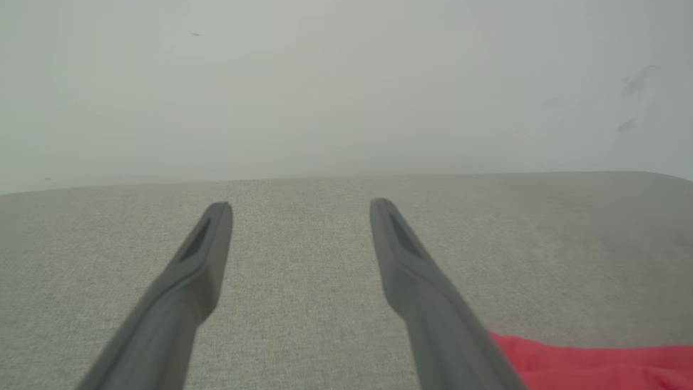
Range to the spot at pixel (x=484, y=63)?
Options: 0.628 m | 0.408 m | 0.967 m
0.628 m

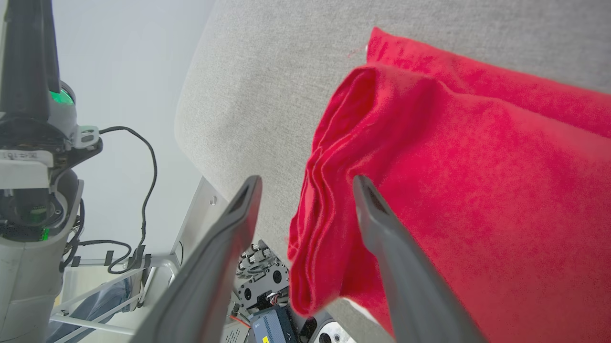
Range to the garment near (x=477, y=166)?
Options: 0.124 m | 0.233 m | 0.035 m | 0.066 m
0.124 m

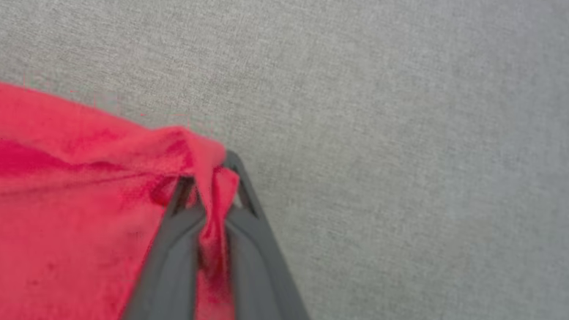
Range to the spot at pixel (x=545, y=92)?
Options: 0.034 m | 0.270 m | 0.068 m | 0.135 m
0.270 m

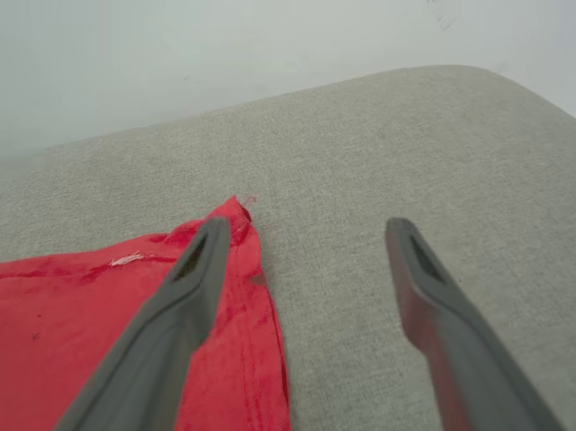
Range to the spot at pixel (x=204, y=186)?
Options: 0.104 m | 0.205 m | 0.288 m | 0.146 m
0.288 m

